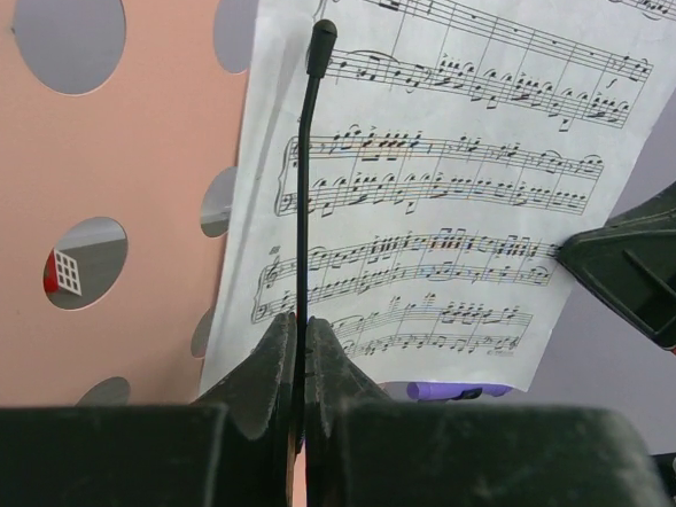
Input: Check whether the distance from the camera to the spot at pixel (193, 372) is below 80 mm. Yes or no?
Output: no
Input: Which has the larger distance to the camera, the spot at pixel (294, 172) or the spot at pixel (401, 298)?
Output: the spot at pixel (401, 298)
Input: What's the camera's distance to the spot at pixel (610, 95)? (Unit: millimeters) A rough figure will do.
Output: 216 mm
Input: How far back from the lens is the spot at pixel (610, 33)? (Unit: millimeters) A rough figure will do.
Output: 199 mm
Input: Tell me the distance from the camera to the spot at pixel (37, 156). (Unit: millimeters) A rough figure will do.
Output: 73 mm
